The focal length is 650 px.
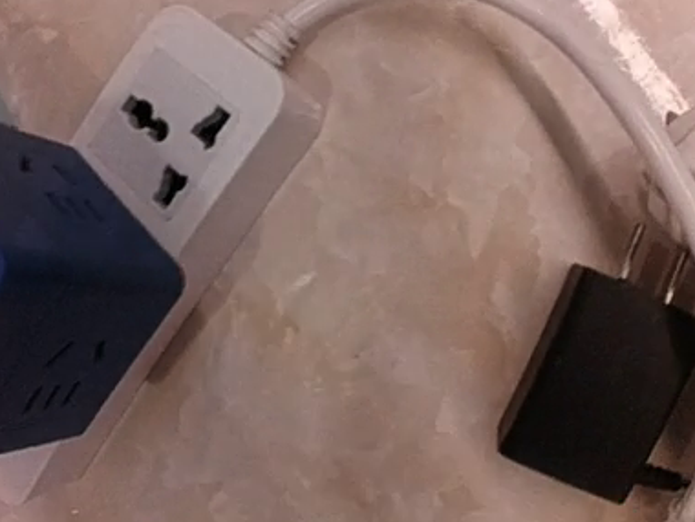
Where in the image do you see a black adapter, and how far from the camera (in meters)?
[597, 378], 0.137 meters

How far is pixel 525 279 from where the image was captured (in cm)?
16.6

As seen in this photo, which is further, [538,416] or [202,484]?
[202,484]

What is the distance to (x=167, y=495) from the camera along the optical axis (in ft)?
0.644

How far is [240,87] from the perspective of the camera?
15.5cm

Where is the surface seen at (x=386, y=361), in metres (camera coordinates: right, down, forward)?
(0.011, 0.028, 0.177)

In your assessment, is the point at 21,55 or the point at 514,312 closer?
the point at 514,312

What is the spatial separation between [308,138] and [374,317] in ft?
0.172

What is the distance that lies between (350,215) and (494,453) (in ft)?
0.252

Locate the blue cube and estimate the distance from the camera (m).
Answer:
(22, 286), 0.105 m

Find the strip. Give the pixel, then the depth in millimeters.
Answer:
[178, 149], 159 millimeters

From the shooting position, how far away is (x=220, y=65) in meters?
0.156

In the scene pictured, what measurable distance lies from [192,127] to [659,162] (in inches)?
4.34

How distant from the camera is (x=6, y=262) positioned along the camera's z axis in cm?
10.1

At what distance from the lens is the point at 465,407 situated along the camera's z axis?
0.561 ft

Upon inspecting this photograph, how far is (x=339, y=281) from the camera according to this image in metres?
0.180

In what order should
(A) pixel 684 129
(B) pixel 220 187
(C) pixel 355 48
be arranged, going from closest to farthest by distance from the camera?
(A) pixel 684 129
(B) pixel 220 187
(C) pixel 355 48

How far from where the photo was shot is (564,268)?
0.164m

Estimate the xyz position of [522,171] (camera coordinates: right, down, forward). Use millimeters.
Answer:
(46, -24, 166)

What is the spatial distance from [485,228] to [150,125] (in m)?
0.093
